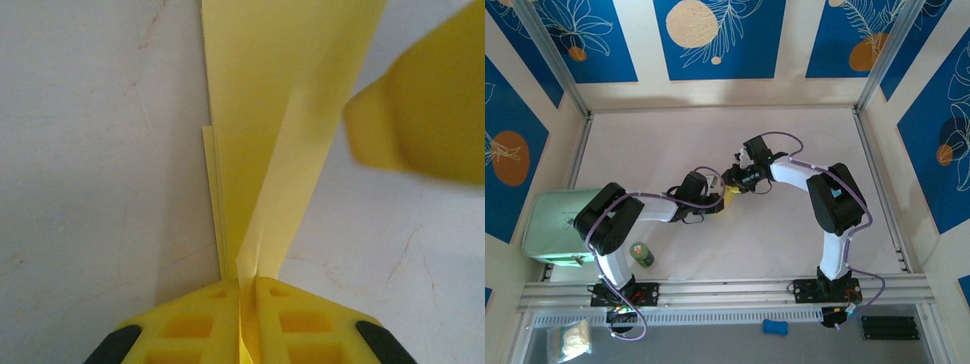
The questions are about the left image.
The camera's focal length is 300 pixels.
The three-part move needed to put the fingertips on the folded yellow paper near (276, 113) is 1.1 centimetres right, 4.7 centimetres up and 4.0 centimetres forward.
